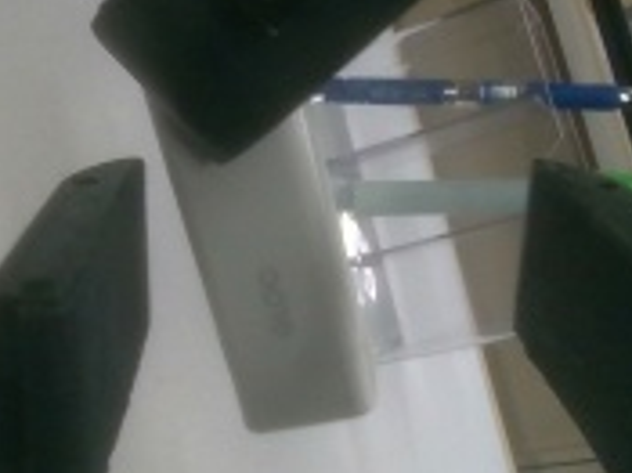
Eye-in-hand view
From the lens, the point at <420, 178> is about 31 cm away.
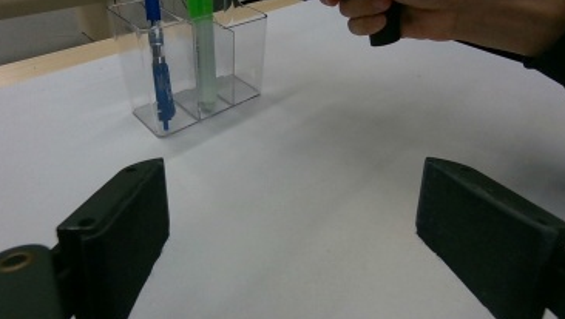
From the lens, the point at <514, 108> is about 40 cm away.
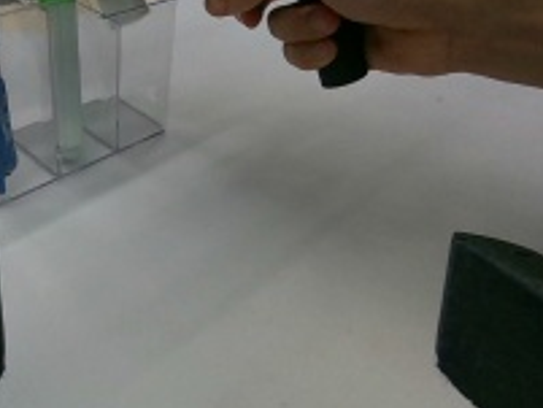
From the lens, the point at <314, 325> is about 27 cm away.
